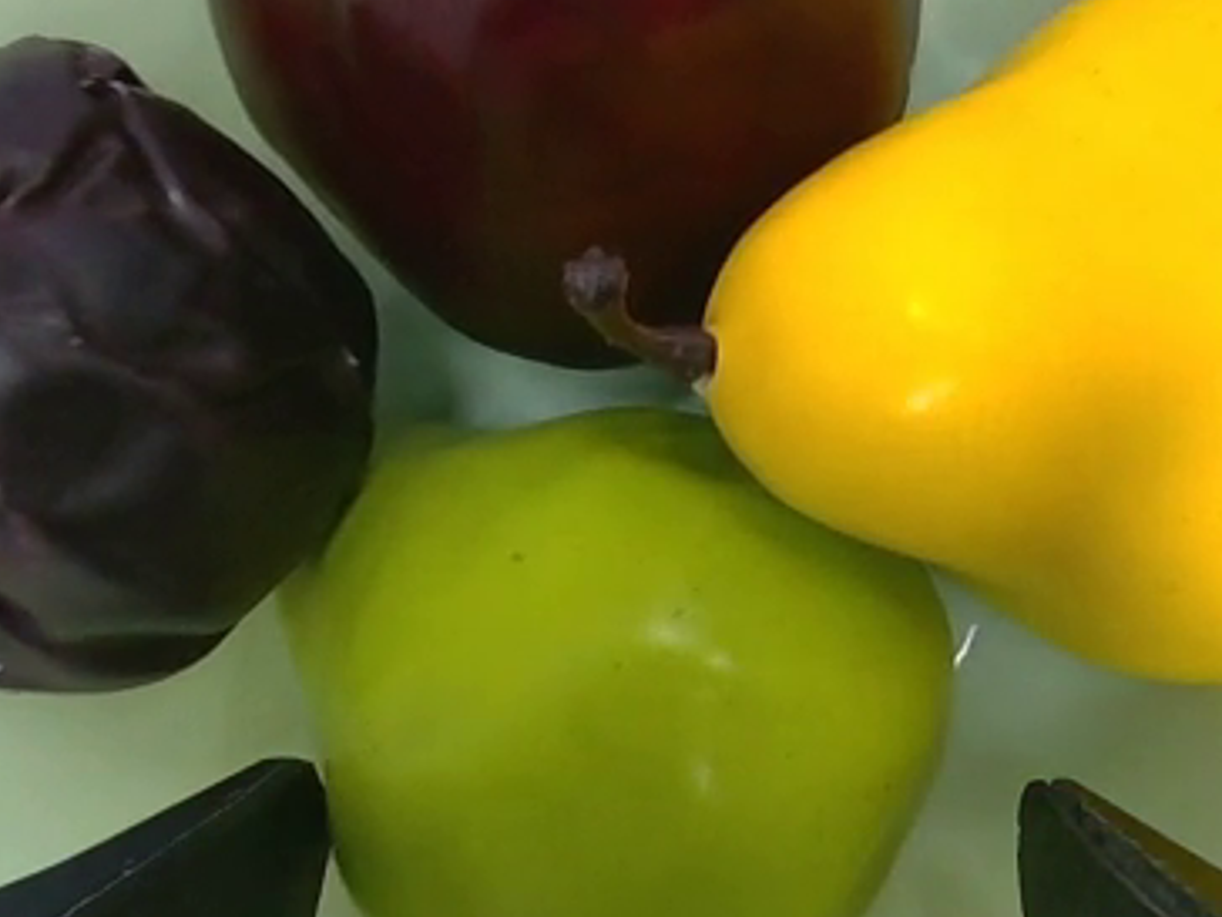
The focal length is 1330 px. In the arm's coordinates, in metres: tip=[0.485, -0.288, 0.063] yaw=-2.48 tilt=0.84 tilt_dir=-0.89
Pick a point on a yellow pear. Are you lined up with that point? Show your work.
Yellow pear: pixel (1156, 303)
Going straight down, the gripper lands at: (667, 805)
Error right in the image ≈ 0.044 m
Error up in the image ≈ 0.050 m
Image right, in the arm's axes = (cos(yaw), sin(yaw)) = (cos(-2.48), sin(-2.48)) = (-0.789, -0.614)
Image up, in the arm's axes = (-sin(yaw), cos(yaw)) = (0.614, -0.789)
Move = error right × image right + error up × image up = 0.044 × (-0.789, -0.614) + 0.050 × (0.614, -0.789) = (-0.004, -0.066) m
Target = tip + move = (0.485, -0.288) + (-0.004, -0.066) = (0.481, -0.354) m
Distance to move = √((-0.004)² + (-0.066)²) = 0.066 m
Lined up (within 0.02 m)? 0.066 ≥ 0.02, so no
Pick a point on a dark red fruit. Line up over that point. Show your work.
Dark red fruit: pixel (548, 68)
Going straight down, the gripper lands at: (667, 805)
Error right in the image ≈ -0.008 m
Error up in the image ≈ 0.067 m
Image right, in the arm's axes = (cos(yaw), sin(yaw)) = (cos(-2.48), sin(-2.48)) = (-0.789, -0.614)
Image up, in the arm's axes = (-sin(yaw), cos(yaw)) = (0.614, -0.789)
Move = error right × image right + error up × image up = -0.008 × (-0.789, -0.614) + 0.067 × (0.614, -0.789) = (0.047, -0.048) m
Target = tip + move = (0.485, -0.288) + (0.047, -0.048) = (0.532, -0.336) m
Distance to move = √(0.047² + (-0.048)²) = 0.067 m
Lined up before moving (within 0.02 m)? 0.067 ≥ 0.02, so no
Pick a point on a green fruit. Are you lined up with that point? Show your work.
Green fruit: pixel (622, 710)
Going straight down, the gripper lands at: (667, 805)
Error right in the image ≈ -0.003 m
Error up in the image ≈ 0.012 m
Image right, in the arm's axes = (cos(yaw), sin(yaw)) = (cos(-2.48), sin(-2.48)) = (-0.789, -0.614)
Image up, in the arm's axes = (-sin(yaw), cos(yaw)) = (0.614, -0.789)
Move = error right × image right + error up × image up = -0.003 × (-0.789, -0.614) + 0.012 × (0.614, -0.789) = (0.010, -0.008) m
Target = tip + move = (0.485, -0.288) + (0.010, -0.008) = (0.495, -0.296) m
Distance to move = √(0.010² + (-0.008)²) = 0.013 m
Lined up (within 0.02 m)? 0.013 < 0.02, so yes
